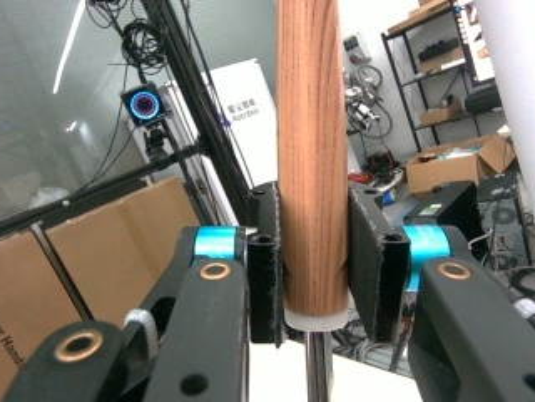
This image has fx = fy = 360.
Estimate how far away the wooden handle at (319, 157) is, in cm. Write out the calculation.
True size ~ 1.7 cm
Opposite edges: (280, 159), (345, 156)
Size in the image = sqrt((345 - 280)**2 + (159 - 156)**2) = 65 px
Distance = focal length * true size / size in the image = 360 * 1.7 / 65 = 9.4 cm
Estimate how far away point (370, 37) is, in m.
3.106
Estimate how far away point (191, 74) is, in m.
1.426
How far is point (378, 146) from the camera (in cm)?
341.9
